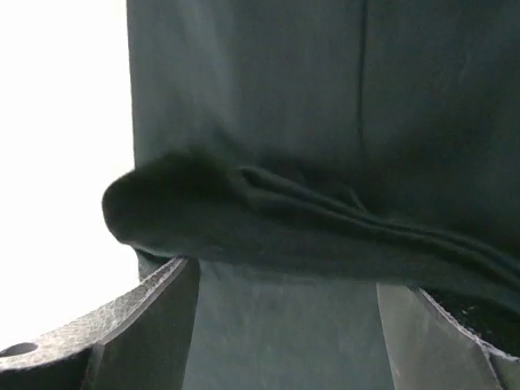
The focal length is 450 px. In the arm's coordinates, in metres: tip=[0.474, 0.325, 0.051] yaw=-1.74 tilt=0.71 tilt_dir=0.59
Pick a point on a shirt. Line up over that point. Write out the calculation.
Shirt: pixel (306, 217)
Where the gripper would land: (294, 257)
Gap right in the image ≈ -0.001 m
Gap up in the image ≈ 0.011 m
Image right, in the arm's axes = (cos(yaw), sin(yaw)) = (cos(-1.74), sin(-1.74)) = (-0.168, -0.986)
Image up, in the arm's axes = (-sin(yaw), cos(yaw)) = (0.986, -0.168)
Move = gap right × image right + gap up × image up = -0.001 × (-0.168, -0.986) + 0.011 × (0.986, -0.168) = (0.011, -0.001) m
Target = tip + move = (0.474, 0.325) + (0.011, -0.001) = (0.485, 0.324) m
Distance to move = √(0.011² + (-0.001)²) = 0.011 m
Lined up to begin with (within 0.02 m)? 0.011 < 0.02, so yes
